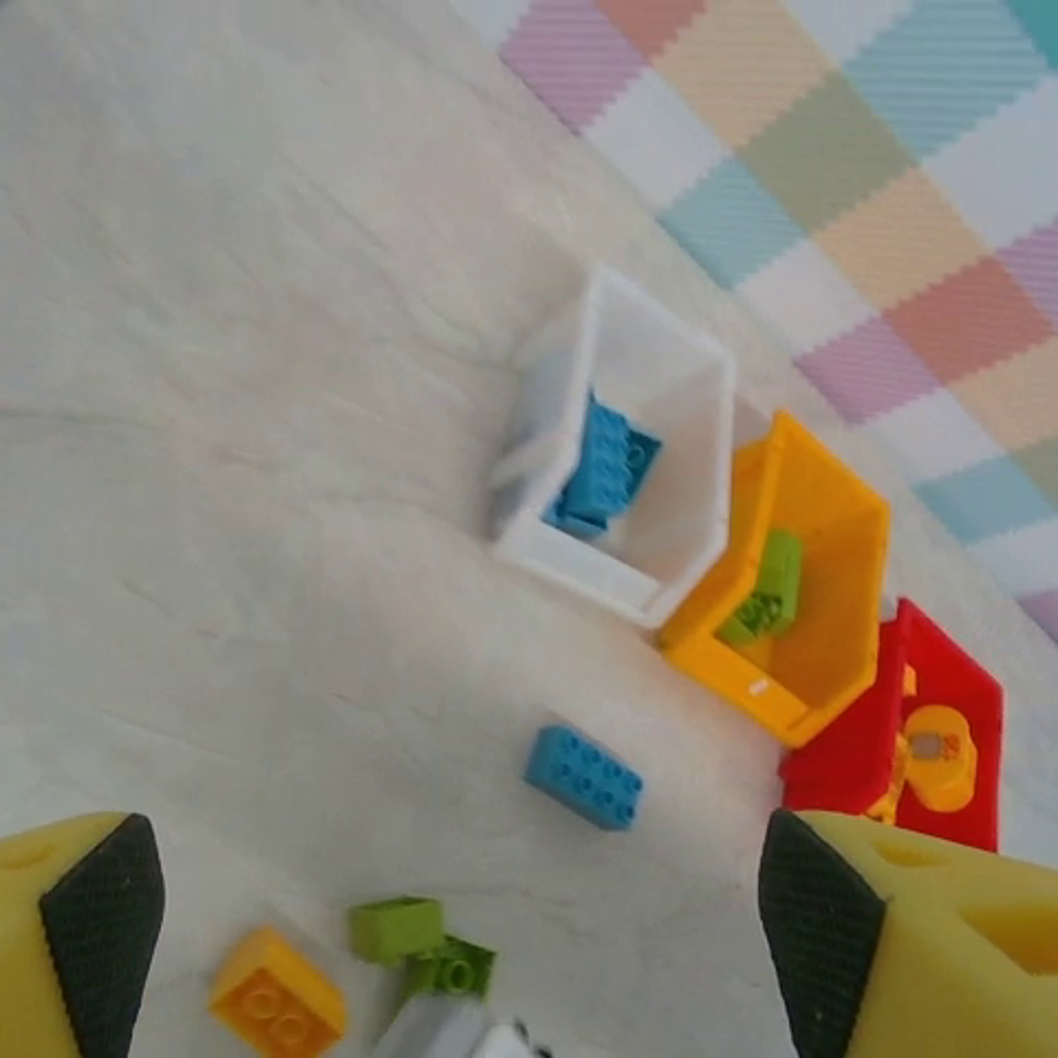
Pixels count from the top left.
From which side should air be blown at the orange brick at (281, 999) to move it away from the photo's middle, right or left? right
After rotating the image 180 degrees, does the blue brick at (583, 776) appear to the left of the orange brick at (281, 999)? yes
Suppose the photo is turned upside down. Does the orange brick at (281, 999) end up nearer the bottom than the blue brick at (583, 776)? no
